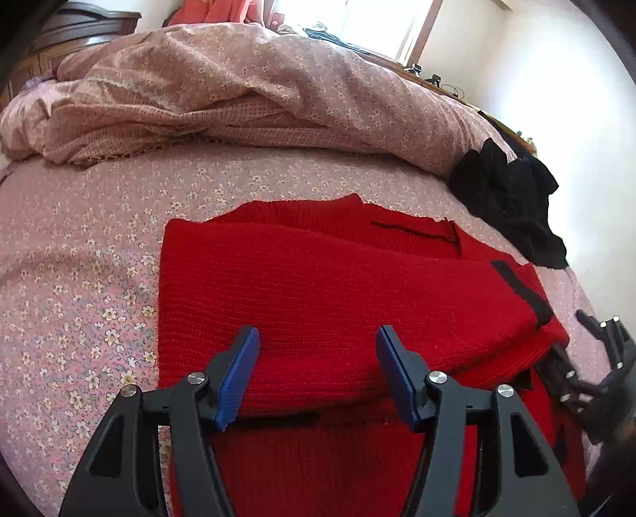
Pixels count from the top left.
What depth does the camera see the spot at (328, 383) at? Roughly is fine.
11cm
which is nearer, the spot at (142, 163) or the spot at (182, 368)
The spot at (182, 368)
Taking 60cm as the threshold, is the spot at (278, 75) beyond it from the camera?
Nope
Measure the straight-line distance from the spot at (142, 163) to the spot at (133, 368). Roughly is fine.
27cm
